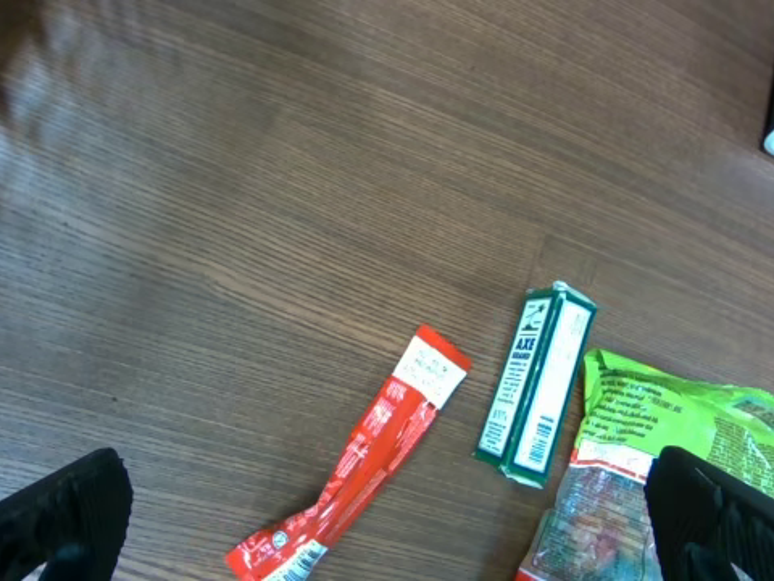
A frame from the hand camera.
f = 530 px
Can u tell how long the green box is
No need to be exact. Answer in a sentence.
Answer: The actual length of the green box is close to 0.10 m.
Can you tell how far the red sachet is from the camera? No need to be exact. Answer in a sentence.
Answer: The camera sees the red sachet at a depth of 0.24 m.
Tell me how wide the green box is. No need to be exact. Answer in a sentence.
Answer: A grasp on the green box requires a jaw opening of about 0.04 m.
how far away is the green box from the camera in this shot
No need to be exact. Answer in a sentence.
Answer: The camera's distance to the green box comes out to 0.25 m.
